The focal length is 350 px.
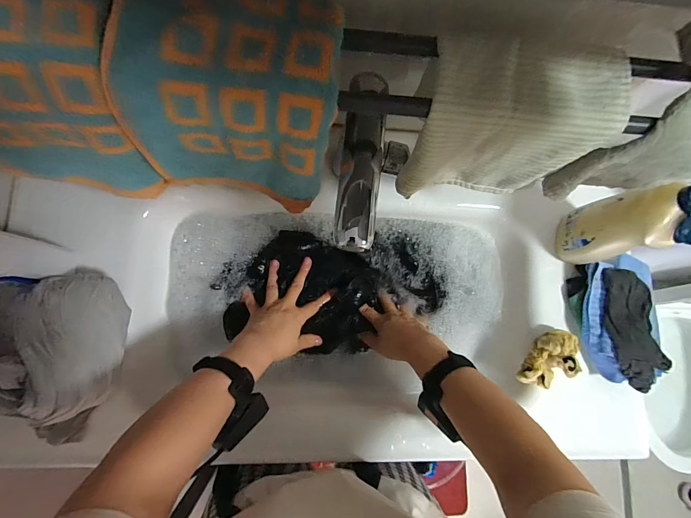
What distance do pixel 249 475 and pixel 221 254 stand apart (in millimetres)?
320

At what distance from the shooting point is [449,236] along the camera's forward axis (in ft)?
1.85

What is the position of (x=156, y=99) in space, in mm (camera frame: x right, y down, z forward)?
(-136, -115, 254)

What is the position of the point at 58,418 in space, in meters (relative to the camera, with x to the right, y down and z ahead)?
(-0.312, 0.173, 0.386)

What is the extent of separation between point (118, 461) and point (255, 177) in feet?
0.88

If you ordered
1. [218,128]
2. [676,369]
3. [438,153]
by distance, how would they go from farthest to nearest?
[676,369], [438,153], [218,128]

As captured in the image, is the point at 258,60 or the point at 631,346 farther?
the point at 631,346

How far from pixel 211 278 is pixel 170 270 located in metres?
0.06

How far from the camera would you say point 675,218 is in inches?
14.84

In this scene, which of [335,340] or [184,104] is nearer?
[184,104]

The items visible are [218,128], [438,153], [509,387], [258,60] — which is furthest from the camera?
[509,387]

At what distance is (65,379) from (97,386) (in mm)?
34

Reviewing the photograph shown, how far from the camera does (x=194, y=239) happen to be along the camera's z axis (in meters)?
0.52

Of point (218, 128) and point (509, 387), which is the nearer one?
point (218, 128)

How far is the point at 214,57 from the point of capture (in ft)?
0.81

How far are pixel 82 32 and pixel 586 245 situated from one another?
0.58 m

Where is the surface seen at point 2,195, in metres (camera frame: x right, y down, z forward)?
(-0.438, -0.081, 0.452)

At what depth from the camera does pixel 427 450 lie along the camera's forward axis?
1.548ft

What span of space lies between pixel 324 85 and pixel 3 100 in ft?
0.75

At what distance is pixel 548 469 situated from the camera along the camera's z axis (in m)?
0.31

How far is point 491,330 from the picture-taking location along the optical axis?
569 millimetres

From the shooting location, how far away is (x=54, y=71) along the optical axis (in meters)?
0.24

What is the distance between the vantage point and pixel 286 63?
25.0cm
